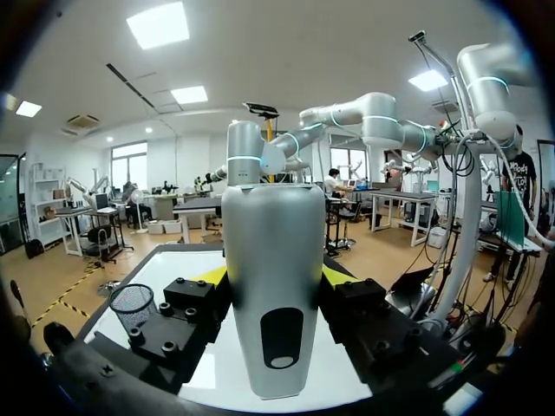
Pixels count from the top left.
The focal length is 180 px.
Tell me how far into the scene the probe at 273,287 sits, measured from the camera. In meters, please. Reply in plain English.
About 0.08 metres.
Tell me how far into the scene point 336,182 sits, measured from the camera. In meters, please. Reply in plain English.
About 4.26 metres.
Tell me how far into the scene point 152,181 sits, measured from the camera. In meters, please. Reply in plain English.
About 4.65 metres.
Tell me how far into the scene point 131,247 sits, measured from the camera. In meters, please. Reply in plain English.
About 2.34 metres.
Tell me how far into the scene point 179,142 sits, measured from the camera. In meters, please. Reply in plain English.
About 4.71 metres.
Tell me how far into the scene point 140,230 sits, measured from the camera. In meters, please. Reply in plain English.
About 3.34 metres.
